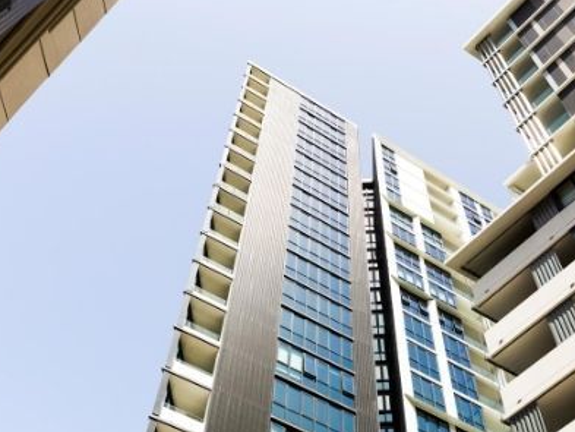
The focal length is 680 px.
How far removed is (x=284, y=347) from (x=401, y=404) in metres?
8.21

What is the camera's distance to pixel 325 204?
56940 millimetres

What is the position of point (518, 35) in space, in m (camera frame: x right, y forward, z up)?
(14.27, 40.46, 11.09)

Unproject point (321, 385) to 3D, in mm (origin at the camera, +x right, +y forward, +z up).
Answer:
(1952, 38674, -9458)

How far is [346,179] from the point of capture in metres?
62.6

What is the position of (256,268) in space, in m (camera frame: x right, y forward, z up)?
(-1.84, 43.02, -3.25)

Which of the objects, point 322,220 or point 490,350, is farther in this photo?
point 322,220

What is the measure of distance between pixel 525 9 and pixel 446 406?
25.5 meters

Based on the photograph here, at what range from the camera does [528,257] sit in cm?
2771

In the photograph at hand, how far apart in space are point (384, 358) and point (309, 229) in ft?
36.4

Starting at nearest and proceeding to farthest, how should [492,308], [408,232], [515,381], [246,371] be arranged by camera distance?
[515,381] → [492,308] → [246,371] → [408,232]

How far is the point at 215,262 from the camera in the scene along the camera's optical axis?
42779 millimetres

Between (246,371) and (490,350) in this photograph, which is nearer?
(490,350)

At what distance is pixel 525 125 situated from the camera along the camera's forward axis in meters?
35.2

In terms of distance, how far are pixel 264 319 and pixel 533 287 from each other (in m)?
16.9

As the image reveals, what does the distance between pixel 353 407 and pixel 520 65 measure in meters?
22.0

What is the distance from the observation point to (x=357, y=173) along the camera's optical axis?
65.0 meters

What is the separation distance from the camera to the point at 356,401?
128 feet

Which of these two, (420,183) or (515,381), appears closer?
(515,381)

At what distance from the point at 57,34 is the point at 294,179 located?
1753 inches

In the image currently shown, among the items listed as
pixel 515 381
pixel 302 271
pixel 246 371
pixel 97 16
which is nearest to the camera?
pixel 97 16

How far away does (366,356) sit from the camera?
4320cm

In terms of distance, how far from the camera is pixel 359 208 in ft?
195
